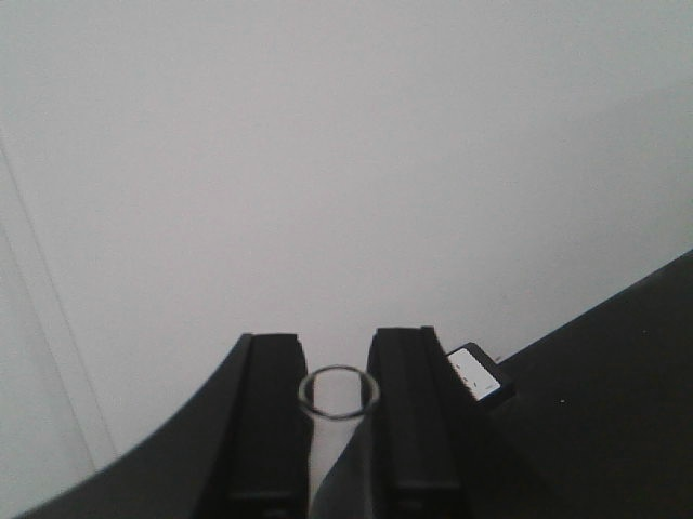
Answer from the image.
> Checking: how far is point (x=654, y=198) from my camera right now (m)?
1.158 m.
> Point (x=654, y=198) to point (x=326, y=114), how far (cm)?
81.4 cm.
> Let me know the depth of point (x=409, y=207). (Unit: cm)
83.8 cm.
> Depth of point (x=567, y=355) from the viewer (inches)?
36.9 in.
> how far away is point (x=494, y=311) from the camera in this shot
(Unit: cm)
95.2 cm.
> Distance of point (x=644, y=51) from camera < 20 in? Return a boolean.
False
